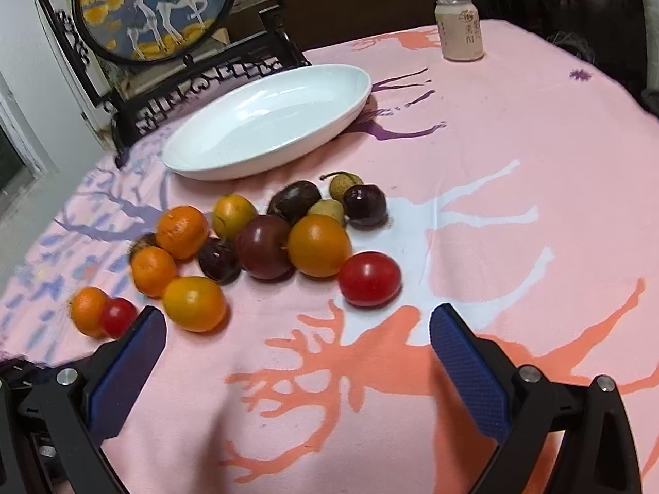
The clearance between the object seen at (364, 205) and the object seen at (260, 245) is 0.037m.
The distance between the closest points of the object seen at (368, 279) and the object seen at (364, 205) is 0.041m.
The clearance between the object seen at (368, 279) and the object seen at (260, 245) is 0.038m.
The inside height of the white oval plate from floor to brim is 0.032m.
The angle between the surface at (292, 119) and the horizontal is 2°.
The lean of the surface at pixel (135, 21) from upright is 1°.
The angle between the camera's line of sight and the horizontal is 46°.
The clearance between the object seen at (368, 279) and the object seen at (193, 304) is 0.069m.
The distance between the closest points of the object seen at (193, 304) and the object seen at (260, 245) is 0.020m.
